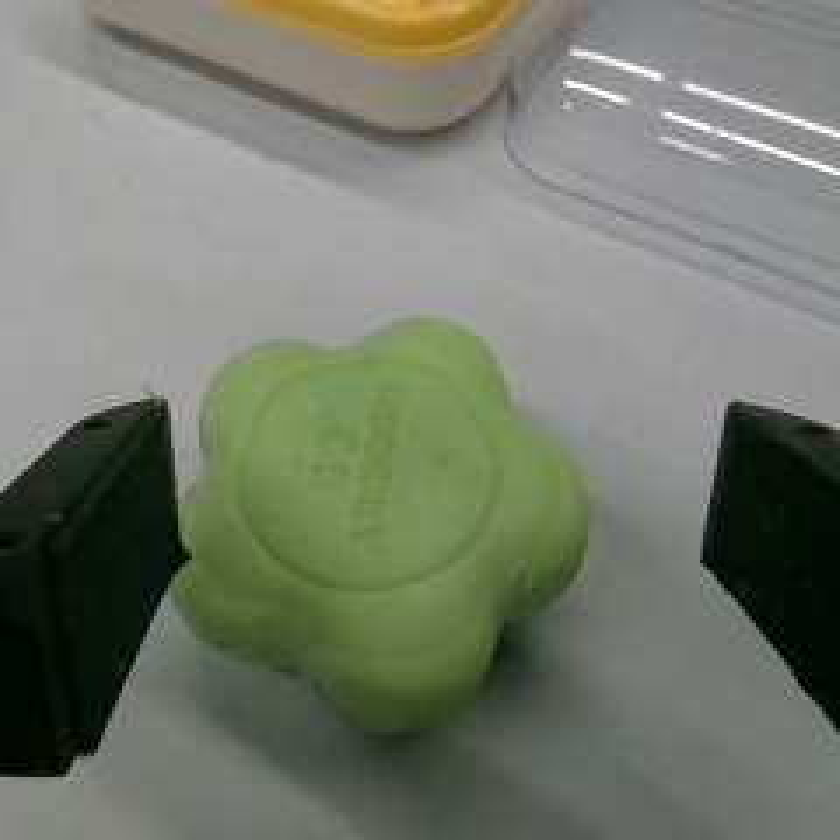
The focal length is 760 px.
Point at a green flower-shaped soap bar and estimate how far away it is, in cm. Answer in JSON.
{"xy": [386, 509], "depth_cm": 10.7}
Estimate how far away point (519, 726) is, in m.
0.126
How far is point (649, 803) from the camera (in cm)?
12.0
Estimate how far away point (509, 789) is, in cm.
12.1
